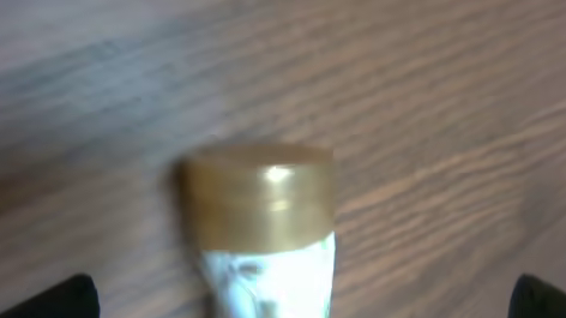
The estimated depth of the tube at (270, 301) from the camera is 123 millimetres.
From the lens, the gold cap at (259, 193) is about 121 millimetres away.
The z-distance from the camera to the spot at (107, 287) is 144 millimetres.
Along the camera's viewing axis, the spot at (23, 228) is 133 millimetres out.
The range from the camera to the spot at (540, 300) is 78 millimetres.
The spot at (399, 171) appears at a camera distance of 206 millimetres.
